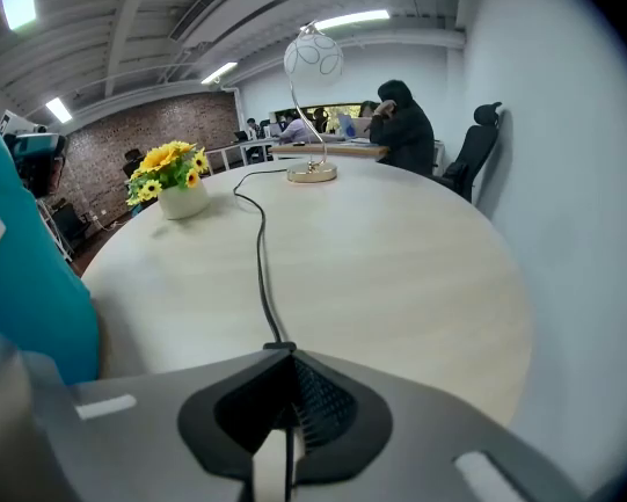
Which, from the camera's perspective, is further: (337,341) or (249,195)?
(249,195)

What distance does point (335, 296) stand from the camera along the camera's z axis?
16.5 centimetres

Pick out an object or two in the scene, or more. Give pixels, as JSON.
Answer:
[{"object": "cord", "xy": [263, 290]}]

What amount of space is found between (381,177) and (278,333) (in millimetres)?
507

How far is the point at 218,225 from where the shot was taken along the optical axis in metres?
0.291

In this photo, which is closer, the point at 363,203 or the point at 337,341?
the point at 337,341

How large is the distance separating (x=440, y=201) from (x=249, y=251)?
413 millimetres

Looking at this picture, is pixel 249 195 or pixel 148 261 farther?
pixel 249 195

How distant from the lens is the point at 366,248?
0.222 metres

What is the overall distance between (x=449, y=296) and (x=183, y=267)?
1.065 feet

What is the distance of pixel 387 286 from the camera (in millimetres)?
171

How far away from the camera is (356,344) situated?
0.413 feet

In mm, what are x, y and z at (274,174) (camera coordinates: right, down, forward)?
(-130, -262, 560)

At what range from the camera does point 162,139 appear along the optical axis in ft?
9.886

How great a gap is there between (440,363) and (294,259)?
0.583 feet

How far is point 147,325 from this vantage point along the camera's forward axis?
0.423 ft

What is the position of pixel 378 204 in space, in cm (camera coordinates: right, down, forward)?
(12.7, -9.0, 33.0)

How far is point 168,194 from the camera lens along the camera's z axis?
11.67 inches
